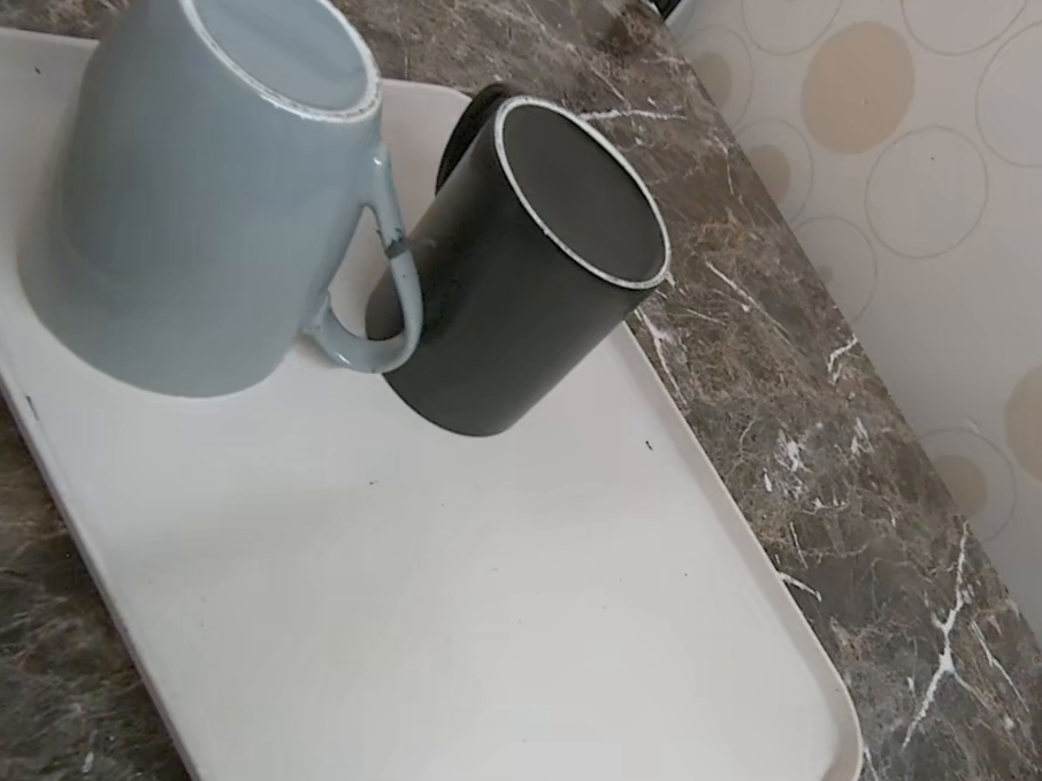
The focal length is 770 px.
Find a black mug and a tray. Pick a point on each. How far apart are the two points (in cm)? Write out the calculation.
Black mug: pixel (542, 234), depth ≈ 24.7 cm
Tray: pixel (496, 684), depth ≈ 27.0 cm
Gap in the image plane ≈ 14.2 cm
Depth gap = 27.0 - 24.7 = 2.3 cm
Total distance = √(gap in the image plane² + depth gap²) = √(14.2² + 2.3²) = 14.4 cm
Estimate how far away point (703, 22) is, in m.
0.789
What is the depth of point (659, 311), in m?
0.472
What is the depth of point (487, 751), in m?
0.255
